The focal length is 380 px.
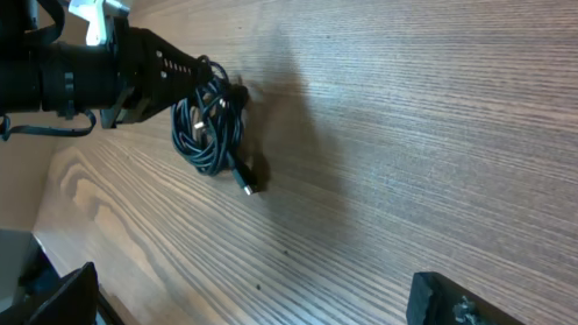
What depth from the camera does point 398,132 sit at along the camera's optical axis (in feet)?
0.979

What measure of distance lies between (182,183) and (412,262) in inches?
12.02

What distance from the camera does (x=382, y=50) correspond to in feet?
1.047

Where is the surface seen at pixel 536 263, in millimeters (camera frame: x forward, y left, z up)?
(231, -143, -59)

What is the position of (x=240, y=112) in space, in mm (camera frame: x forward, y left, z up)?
(414, 55, 56)

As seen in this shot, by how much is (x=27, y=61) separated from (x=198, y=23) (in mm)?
287

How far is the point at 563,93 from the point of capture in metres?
0.235

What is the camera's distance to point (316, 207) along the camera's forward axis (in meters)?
0.337

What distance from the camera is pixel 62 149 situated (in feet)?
2.640

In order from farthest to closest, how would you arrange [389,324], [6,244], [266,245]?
1. [6,244]
2. [266,245]
3. [389,324]

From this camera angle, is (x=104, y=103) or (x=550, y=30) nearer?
(x=550, y=30)

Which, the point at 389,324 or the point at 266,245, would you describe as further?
the point at 266,245

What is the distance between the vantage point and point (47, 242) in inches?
30.53

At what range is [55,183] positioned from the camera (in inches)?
31.40

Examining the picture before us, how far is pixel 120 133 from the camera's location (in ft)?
2.035

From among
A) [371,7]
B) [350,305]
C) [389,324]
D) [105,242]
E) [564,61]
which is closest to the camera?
[564,61]

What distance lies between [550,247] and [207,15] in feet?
1.491

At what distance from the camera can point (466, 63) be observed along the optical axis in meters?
0.273

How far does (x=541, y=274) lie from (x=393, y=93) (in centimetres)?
15.5

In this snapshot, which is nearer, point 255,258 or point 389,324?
point 389,324

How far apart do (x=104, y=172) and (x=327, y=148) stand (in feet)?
1.541

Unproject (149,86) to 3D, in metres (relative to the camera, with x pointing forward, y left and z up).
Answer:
(0.313, 0.120, 0.065)

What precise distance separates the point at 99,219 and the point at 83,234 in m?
0.067
